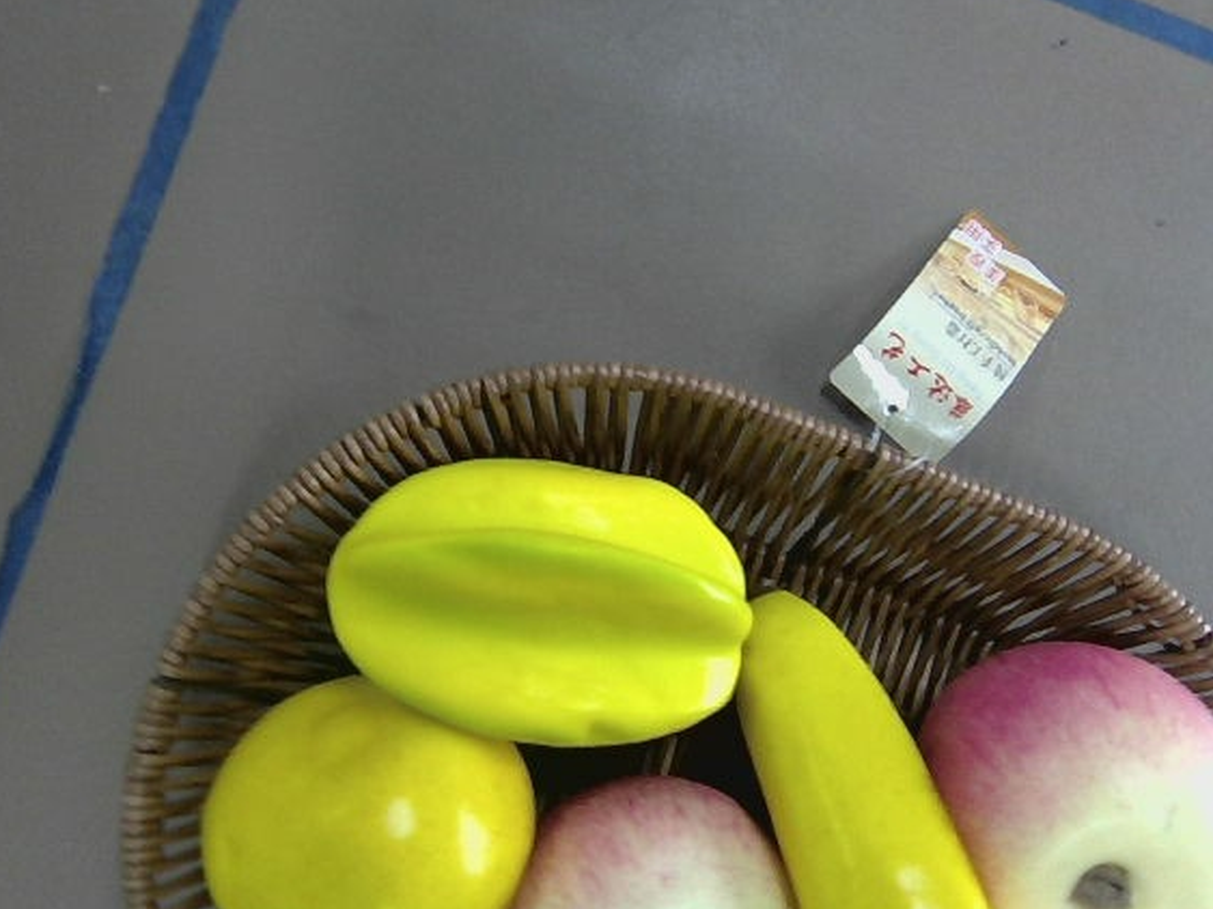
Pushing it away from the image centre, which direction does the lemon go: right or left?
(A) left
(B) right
(A) left
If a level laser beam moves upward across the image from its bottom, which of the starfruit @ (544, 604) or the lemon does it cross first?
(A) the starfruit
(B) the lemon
(B) the lemon
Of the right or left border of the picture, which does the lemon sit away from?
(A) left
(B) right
(B) right
